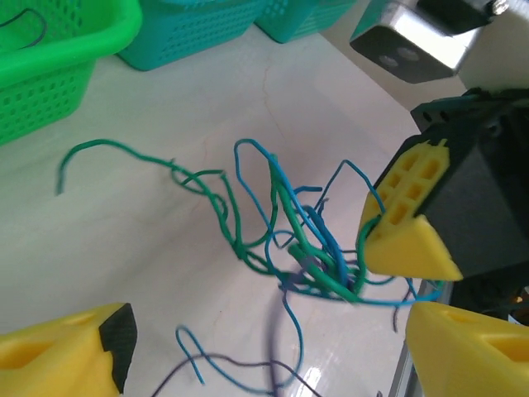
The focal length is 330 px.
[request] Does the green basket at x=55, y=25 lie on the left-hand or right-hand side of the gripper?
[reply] Left.
